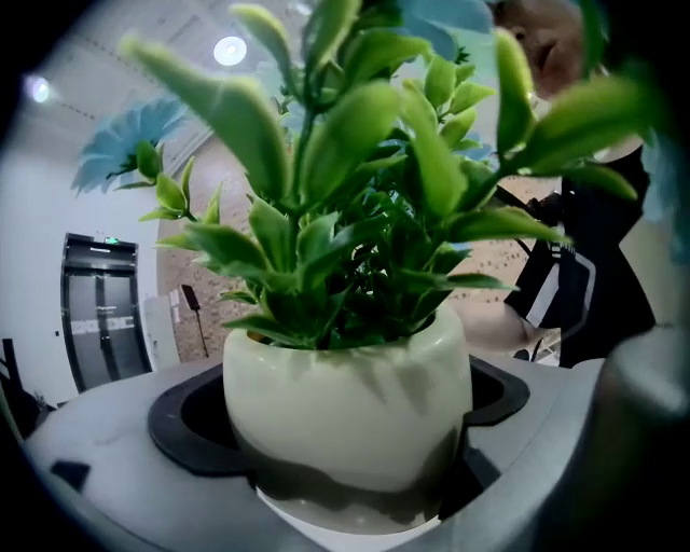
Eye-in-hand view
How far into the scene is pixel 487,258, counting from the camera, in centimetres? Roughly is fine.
126 centimetres.
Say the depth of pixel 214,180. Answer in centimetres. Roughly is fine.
212 centimetres.
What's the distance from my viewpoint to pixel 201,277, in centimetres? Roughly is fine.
206 centimetres.
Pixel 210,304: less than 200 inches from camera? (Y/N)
Y.
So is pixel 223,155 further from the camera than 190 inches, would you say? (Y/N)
N.
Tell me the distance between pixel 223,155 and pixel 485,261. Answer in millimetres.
4164 millimetres.
